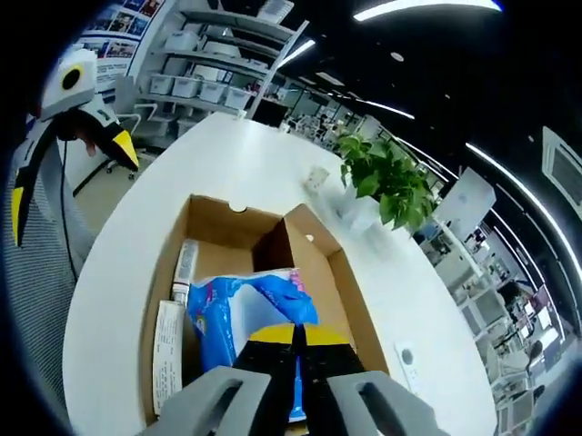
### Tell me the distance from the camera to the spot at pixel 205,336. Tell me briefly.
Close to 4.1 inches.

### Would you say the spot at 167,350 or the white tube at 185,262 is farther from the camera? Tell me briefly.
The farther one is the white tube.

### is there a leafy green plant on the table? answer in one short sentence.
yes, there's a leafy green plant in a white pot on the table.

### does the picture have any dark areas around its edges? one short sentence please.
yes, the corners on the left side fade to black, like the edge of a wide-angle lens.

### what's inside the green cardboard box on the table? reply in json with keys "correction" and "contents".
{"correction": "the cardboard box is brown, not green", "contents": "a blue and white plastic package and some narrow white packages"}

